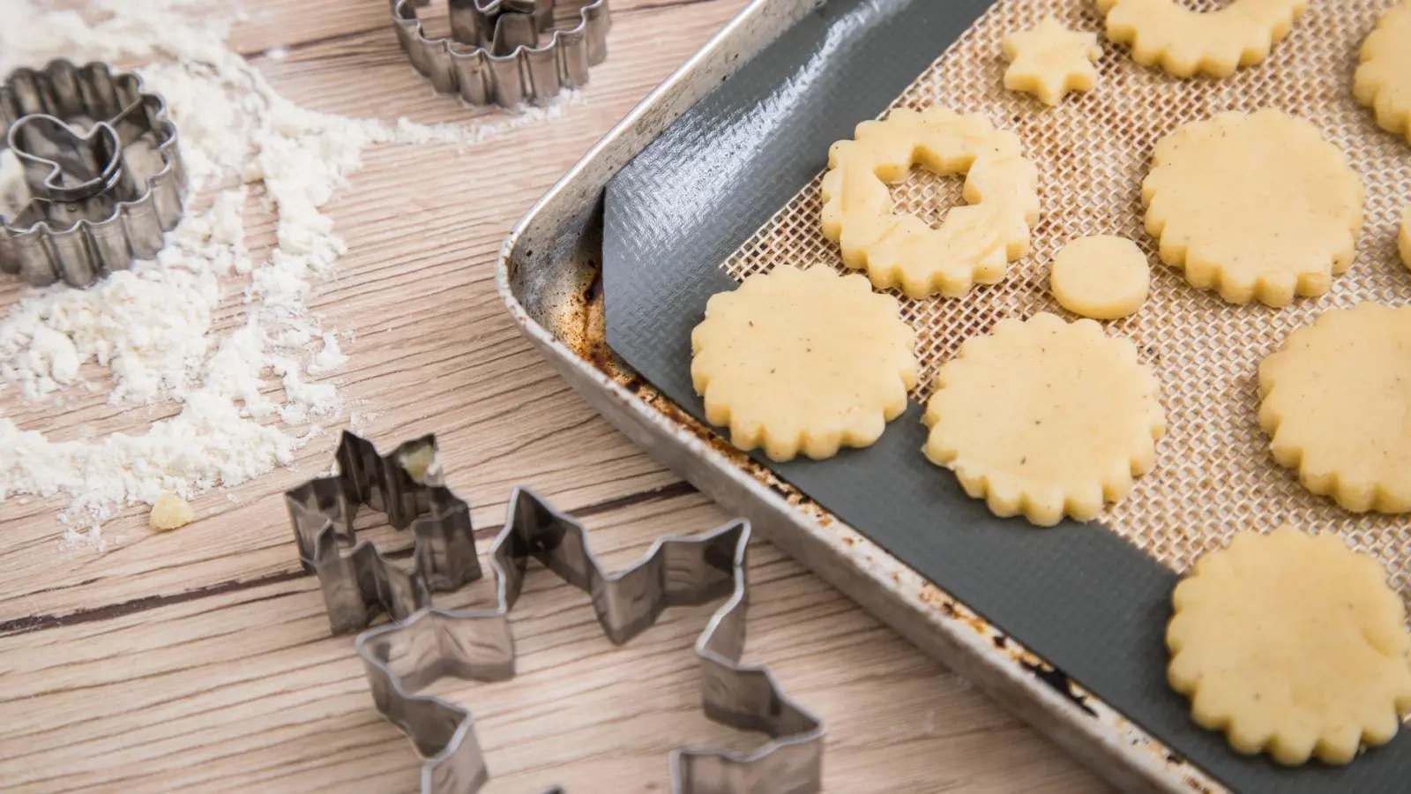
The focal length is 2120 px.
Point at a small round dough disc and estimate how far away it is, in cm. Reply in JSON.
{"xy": [802, 362], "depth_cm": 45.8}
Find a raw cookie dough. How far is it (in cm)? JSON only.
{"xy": [1044, 418], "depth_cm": 45.2}
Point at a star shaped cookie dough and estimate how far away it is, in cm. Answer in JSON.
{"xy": [1051, 61], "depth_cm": 50.3}
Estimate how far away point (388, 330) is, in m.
0.492
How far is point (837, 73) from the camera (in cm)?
51.0
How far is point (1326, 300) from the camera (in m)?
0.474
